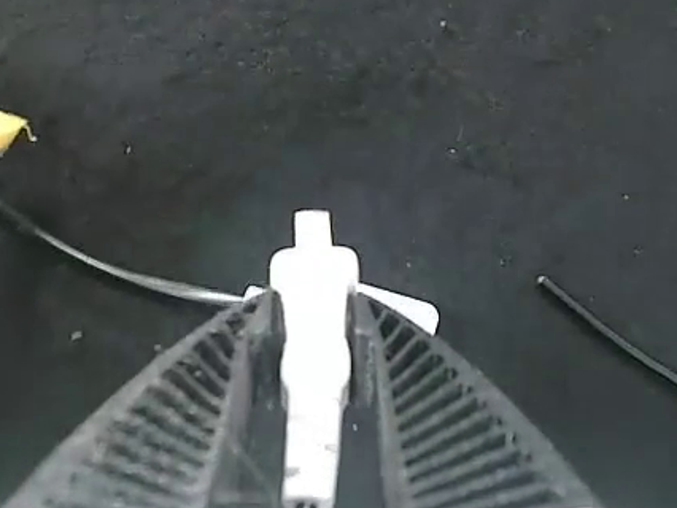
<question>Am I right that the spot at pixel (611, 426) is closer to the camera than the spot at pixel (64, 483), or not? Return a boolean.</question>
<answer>False</answer>
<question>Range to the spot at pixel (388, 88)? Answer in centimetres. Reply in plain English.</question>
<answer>Estimated at 23.1 centimetres.</answer>
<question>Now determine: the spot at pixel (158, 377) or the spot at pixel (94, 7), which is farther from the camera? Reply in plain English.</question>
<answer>The spot at pixel (94, 7) is more distant.</answer>
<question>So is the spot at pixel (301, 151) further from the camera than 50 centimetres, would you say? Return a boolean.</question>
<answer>False</answer>
